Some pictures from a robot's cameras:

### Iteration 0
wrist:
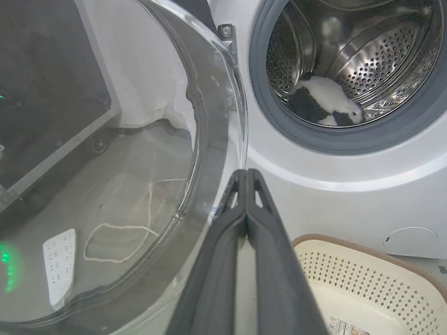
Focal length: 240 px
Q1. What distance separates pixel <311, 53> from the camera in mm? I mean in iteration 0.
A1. 683


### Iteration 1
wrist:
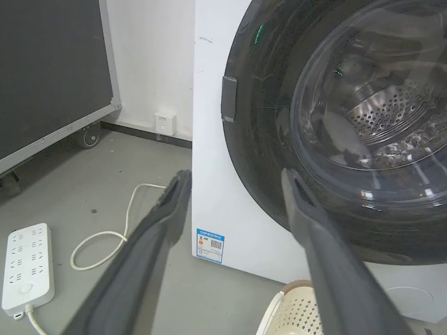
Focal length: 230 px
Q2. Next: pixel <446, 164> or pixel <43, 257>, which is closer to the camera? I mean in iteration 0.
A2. pixel <446, 164>

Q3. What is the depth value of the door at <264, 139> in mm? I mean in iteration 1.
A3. 342

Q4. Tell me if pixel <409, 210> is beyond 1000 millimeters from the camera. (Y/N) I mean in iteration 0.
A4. N

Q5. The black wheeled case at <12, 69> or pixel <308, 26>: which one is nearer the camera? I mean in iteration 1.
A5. pixel <308, 26>

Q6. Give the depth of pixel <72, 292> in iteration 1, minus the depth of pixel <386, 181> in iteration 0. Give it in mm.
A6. 105

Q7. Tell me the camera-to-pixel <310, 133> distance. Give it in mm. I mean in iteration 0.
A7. 458

